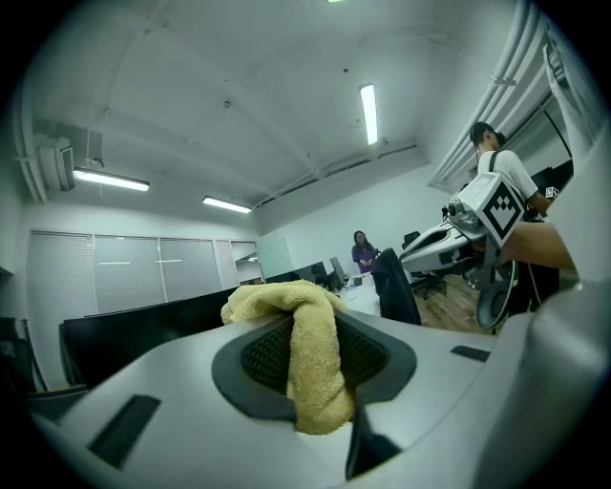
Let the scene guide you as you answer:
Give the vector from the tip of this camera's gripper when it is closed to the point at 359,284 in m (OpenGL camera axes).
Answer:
(0.698, -0.521, -1.712)

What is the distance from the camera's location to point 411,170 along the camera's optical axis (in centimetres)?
289.4

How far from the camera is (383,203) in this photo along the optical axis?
318.6cm

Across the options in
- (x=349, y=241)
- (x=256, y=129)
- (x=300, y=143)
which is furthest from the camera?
(x=349, y=241)

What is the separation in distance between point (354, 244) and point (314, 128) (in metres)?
2.65

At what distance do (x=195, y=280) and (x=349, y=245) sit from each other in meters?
3.48

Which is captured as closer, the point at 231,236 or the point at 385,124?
the point at 385,124

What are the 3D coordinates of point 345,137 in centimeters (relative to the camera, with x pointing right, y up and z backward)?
(79.7, 216.4, -255.4)

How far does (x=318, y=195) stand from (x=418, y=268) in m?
3.92

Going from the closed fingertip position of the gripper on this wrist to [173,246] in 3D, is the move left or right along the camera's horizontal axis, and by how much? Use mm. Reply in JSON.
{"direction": "left", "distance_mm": 2511}

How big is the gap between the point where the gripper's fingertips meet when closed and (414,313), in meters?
0.92

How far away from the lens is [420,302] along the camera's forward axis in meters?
1.96

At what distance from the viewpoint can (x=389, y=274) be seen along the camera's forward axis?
0.77 metres

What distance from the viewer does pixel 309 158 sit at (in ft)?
9.60

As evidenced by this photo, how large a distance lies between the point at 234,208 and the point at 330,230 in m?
2.37

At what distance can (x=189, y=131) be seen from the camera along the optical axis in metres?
1.55

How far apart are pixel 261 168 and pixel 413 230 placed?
382.1cm

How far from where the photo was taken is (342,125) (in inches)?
88.57

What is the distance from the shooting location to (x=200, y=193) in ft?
9.62

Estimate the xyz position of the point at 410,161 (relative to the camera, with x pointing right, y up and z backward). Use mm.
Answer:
(2609, 2009, -2908)

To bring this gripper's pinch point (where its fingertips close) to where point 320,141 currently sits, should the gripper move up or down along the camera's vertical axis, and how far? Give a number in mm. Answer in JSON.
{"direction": "up", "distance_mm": 2081}

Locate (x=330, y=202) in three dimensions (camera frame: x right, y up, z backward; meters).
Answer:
(0.640, 1.018, -3.716)

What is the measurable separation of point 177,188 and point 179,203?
366 millimetres

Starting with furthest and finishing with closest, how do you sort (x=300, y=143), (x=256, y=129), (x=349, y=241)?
(x=349, y=241), (x=300, y=143), (x=256, y=129)

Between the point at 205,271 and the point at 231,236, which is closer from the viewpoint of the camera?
the point at 205,271

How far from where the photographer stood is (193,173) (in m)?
2.40

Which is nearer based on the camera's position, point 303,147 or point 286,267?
point 303,147
